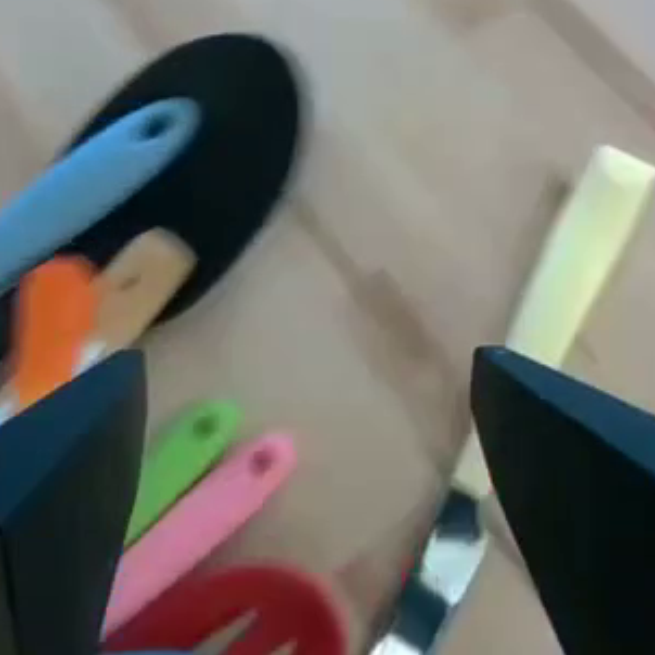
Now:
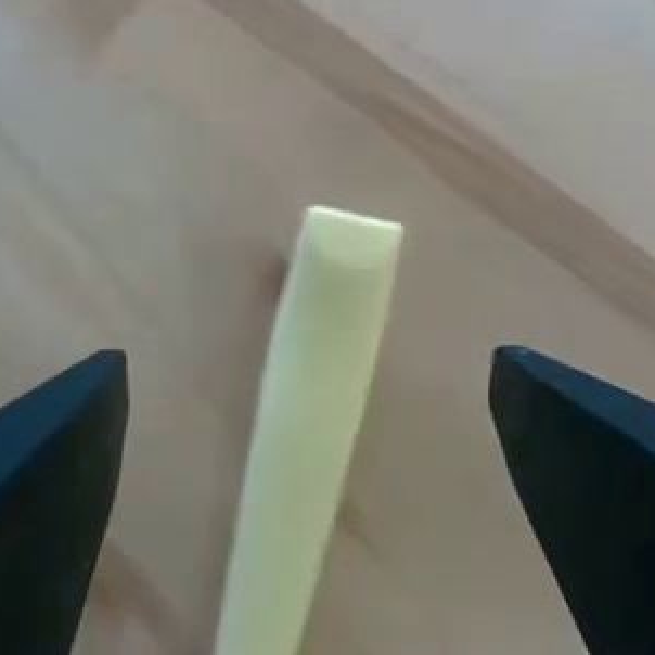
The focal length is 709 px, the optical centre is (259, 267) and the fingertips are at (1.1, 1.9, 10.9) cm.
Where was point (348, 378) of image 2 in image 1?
[601, 251]
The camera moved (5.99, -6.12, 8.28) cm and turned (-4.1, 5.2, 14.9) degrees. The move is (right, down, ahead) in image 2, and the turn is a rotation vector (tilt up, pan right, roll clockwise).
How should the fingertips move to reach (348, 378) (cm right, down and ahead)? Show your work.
In image 1: (601, 251)
Lens distortion: small
Without the rotation = (601, 251) rotated by (4.1, -5.2, -14.9) degrees = (507, 125)
Parallax in y = 125 − 378 = -253 px
Pixels from centre = 125 − 267 = -142 px
Depth = (focal length × move down − pixels from centre × move ahead) / parallax = (709 × (-6.12) − (-142) × 8.28) / (-253) = (-4339.08 − (-1175.76)) / (-253) = -3163.32 / (-253) = 12.5 cm
Right of the camera = (x − centre x) × depth / focal length = (348 − 259) × 12.5 / 709 = 1.6 cm
Down from the camera = (y − centre y) × depth / focal length = (378 − 267) × 12.5 / 709 = 2.0 cm
Offset = (right, down, depth) − fingertips = (1.6, 2.0, 12.5) − (1.1, 1.9, 10.9) = (0.5, 0.1, 1.6) cm
Between the fingers? maybe
